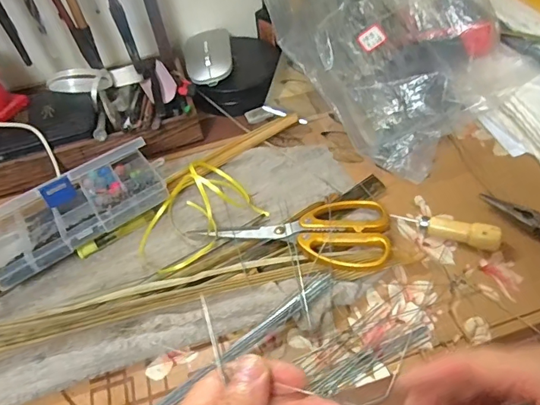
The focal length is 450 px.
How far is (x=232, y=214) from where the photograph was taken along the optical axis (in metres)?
0.442

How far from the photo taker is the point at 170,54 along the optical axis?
57.0cm

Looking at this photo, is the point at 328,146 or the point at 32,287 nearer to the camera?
the point at 32,287

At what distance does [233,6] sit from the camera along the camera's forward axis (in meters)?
0.578

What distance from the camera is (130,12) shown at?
52.6 centimetres

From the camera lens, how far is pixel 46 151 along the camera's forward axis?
470 millimetres

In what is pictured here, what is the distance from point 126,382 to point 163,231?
0.468 feet

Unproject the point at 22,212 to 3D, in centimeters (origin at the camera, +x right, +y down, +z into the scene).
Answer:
(-25.5, 1.0, 46.4)

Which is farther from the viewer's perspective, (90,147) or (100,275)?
(90,147)

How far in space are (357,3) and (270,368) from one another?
0.438m

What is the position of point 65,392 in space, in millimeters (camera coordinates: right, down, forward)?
(-158, 148, 350)

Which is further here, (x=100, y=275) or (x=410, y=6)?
(x=410, y=6)

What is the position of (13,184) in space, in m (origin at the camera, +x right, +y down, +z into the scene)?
(-0.273, -0.019, 0.480)

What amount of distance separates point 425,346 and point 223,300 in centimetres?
16.3

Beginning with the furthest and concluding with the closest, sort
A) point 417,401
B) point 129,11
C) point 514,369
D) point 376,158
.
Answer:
point 129,11 > point 376,158 > point 417,401 > point 514,369

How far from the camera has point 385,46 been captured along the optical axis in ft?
1.690

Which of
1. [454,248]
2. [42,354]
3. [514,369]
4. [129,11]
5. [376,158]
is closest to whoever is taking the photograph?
[514,369]

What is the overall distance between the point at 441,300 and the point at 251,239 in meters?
0.172

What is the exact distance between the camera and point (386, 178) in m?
0.463

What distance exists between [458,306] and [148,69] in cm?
45.1

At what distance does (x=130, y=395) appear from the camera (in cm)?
34.9

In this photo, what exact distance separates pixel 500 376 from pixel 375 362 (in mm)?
126

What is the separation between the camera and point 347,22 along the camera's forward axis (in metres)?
0.519
